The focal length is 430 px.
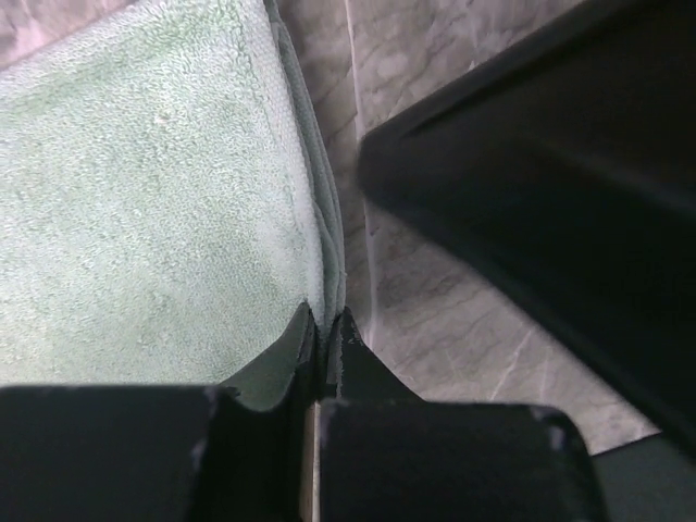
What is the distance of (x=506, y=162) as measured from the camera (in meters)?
0.062

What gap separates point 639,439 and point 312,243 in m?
0.190

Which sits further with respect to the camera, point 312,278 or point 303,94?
point 312,278

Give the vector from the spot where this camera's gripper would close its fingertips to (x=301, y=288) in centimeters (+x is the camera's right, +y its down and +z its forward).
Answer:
(-1.1, -0.8, 1.4)

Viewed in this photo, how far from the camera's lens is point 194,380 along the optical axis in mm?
179

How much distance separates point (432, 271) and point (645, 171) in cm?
11.6

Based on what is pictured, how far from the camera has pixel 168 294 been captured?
163 millimetres

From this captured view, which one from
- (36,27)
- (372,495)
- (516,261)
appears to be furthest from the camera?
(36,27)

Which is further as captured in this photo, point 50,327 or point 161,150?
point 50,327

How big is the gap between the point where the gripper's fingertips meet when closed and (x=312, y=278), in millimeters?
16

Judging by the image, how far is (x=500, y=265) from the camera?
6.9 centimetres

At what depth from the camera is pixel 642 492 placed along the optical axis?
21.9 cm

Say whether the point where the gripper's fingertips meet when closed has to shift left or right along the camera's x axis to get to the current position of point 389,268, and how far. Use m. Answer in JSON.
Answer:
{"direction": "right", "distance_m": 0.023}

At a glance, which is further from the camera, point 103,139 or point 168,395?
point 103,139

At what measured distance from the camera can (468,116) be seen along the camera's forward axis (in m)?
0.064

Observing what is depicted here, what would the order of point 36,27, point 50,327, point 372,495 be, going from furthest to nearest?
point 50,327 > point 36,27 > point 372,495

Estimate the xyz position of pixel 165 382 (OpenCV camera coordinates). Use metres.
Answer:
(-0.079, 0.052, 0.185)

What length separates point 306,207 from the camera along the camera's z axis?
0.484 feet

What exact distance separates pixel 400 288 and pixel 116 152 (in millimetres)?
113

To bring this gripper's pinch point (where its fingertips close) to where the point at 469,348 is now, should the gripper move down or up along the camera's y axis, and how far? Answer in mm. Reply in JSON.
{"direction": "down", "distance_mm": 19}

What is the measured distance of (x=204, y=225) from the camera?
0.501ft

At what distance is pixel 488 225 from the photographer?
2.67 inches

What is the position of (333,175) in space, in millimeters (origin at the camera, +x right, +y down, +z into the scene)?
(-5, -31, 150)

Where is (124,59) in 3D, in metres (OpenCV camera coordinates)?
(-0.068, -0.063, 0.130)

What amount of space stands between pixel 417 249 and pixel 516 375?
0.078m

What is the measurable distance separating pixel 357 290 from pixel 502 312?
2.41 inches

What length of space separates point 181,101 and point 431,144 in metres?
0.099
